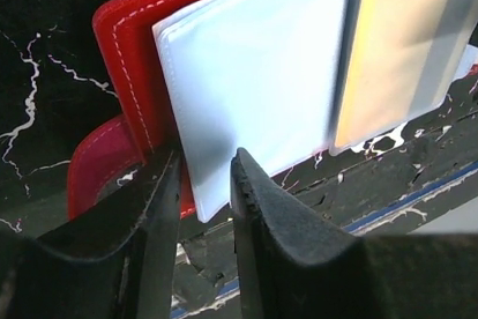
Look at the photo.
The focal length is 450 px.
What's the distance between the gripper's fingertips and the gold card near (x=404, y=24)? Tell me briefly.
From the end effector fingertips to the gold card near (x=404, y=24) it is 0.078 m.

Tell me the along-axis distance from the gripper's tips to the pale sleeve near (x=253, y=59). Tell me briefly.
The approach-axis offset between the TCP and the pale sleeve near (x=253, y=59) is 0.007 m.

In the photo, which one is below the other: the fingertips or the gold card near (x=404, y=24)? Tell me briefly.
In the photo, the fingertips are below the gold card near (x=404, y=24).

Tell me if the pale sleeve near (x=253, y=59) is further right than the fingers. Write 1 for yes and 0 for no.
1

